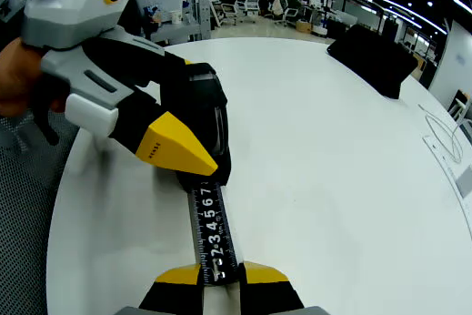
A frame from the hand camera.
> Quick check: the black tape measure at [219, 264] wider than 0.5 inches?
yes
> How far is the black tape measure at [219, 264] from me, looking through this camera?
11.4 centimetres
